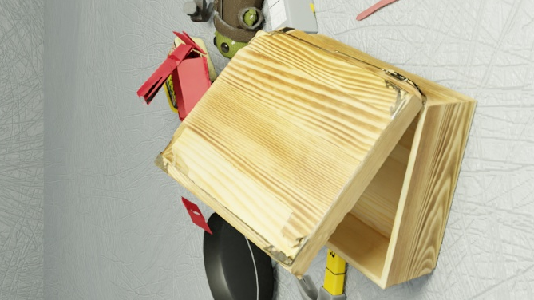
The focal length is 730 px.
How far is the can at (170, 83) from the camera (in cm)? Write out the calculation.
Opposite edges: (196, 36), (180, 118)
True span ~ 17.1 cm
Apparent span = sqrt((196 - 180)**2 + (118 - 36)**2) = 84 px
Depth = focal length * true span / apparent span = 730 * 17.1 / 84 = 148.6 cm
